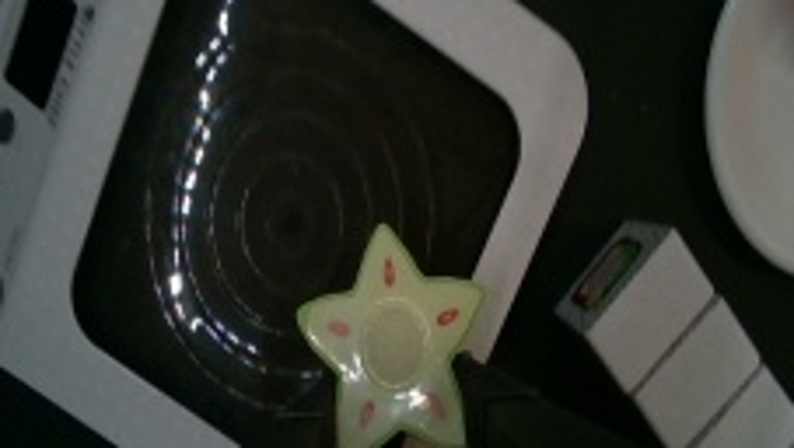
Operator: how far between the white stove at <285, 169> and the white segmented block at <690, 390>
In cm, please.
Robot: ~14.9 centimeters
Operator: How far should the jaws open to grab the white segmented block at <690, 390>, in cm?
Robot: ~2.1 centimeters
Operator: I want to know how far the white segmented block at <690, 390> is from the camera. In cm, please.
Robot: ~17.4 centimeters
